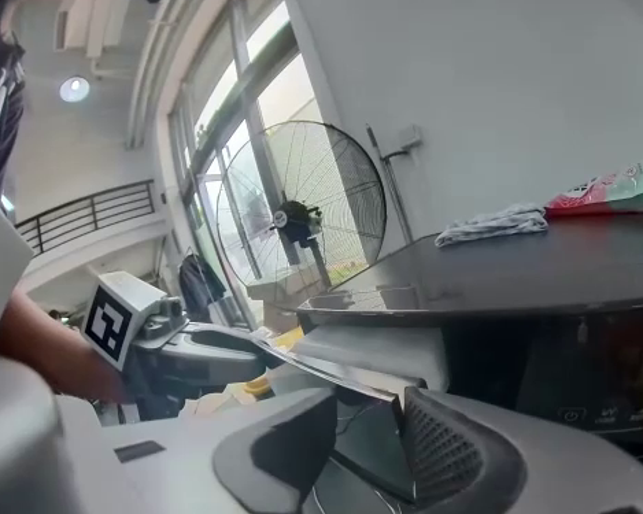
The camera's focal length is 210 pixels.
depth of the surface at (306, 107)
1.504 m
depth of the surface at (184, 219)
3.915 m
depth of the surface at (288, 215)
0.902 m
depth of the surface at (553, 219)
0.210 m
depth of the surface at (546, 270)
0.091 m
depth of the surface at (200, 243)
3.847 m
